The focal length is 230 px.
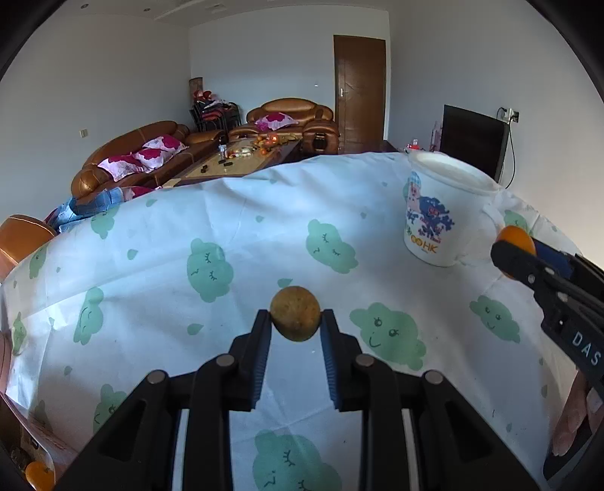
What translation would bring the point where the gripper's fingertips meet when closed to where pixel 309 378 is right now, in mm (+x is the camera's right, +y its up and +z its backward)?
(9, -42, -2)

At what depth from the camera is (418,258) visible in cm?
21.9

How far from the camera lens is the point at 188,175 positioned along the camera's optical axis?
1.400 m

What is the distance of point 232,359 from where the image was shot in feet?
0.258

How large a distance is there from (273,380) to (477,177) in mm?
265

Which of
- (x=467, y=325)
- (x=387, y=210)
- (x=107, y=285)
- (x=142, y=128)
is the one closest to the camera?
(x=467, y=325)

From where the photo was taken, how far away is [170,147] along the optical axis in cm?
224.1

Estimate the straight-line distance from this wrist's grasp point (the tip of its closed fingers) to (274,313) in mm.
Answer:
22

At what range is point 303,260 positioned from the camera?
0.724 feet

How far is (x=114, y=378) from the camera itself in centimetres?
12.1

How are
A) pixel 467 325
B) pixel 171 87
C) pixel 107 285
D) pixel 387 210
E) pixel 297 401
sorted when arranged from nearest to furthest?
1. pixel 297 401
2. pixel 467 325
3. pixel 107 285
4. pixel 387 210
5. pixel 171 87

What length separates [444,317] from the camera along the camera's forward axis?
0.159 m

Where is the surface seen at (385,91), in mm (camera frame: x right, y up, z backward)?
(1554, 2882, -2985)

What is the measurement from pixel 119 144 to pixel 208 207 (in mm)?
2767

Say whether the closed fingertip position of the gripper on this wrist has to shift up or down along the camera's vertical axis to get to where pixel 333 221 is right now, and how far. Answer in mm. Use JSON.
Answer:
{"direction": "up", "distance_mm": 74}

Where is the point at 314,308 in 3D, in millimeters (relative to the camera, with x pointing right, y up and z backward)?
(9, -25, -113)

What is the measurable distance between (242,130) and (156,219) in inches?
126.94

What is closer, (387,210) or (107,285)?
(107,285)

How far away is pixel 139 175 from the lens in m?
1.636

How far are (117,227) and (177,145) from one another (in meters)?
2.851

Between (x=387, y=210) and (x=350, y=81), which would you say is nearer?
(x=387, y=210)

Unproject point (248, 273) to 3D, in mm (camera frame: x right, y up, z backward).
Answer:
(-43, -14, -209)

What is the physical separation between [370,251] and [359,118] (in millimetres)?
4131

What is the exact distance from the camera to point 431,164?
0.617 ft

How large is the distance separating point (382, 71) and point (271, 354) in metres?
4.414

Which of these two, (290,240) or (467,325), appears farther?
(290,240)

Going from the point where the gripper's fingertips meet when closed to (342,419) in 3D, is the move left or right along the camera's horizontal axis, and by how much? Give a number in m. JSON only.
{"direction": "right", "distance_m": 0.028}
